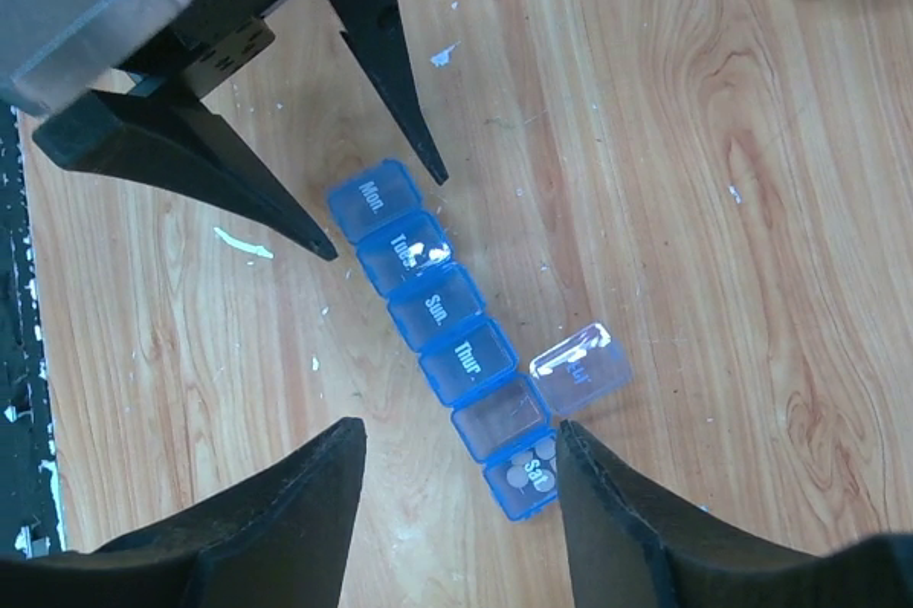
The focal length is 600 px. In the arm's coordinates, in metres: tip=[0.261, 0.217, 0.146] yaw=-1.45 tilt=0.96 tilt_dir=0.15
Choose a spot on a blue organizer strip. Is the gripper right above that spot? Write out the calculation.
Blue organizer strip: pixel (500, 416)
Spot straight below the gripper: (477, 427)
Gap right in the image ≈ 0.010 m
Gap up in the image ≈ 0.005 m
Image right, in the arm's axes = (cos(yaw), sin(yaw)) = (cos(-1.45), sin(-1.45)) = (0.121, -0.993)
Image up, in the arm's axes = (-sin(yaw), cos(yaw)) = (0.993, 0.121)
Move = gap right × image right + gap up × image up = 0.010 × (0.121, -0.993) + 0.005 × (0.993, 0.121) = (0.006, -0.009) m
Target = tip + move = (0.261, 0.217) + (0.006, -0.009) = (0.267, 0.208) m
Distance to move = √(0.006² + (-0.009)²) = 0.011 m
Lined up (within 0.02 m)? 0.011 < 0.02, so yes
